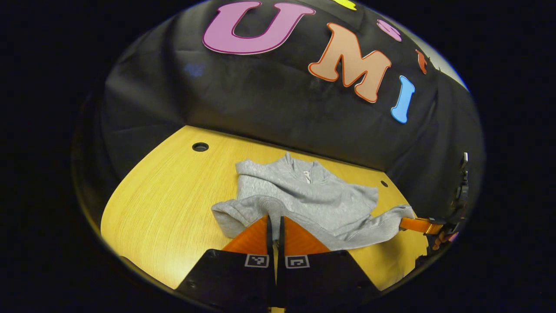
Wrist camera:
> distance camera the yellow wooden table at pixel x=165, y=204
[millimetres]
About 192 millimetres.
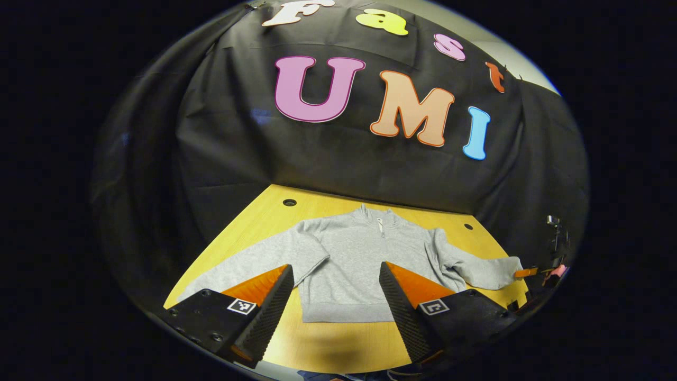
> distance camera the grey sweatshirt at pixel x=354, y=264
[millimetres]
About 411 millimetres.
